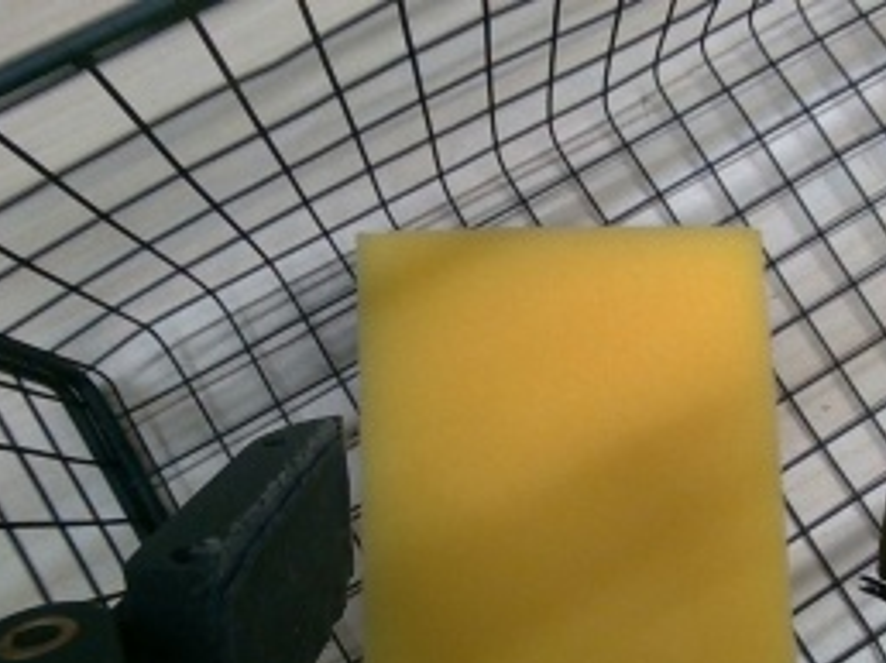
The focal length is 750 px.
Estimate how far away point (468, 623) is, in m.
0.12
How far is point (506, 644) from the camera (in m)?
0.12
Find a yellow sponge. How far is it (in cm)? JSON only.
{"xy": [582, 647], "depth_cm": 11.5}
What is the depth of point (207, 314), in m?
0.15
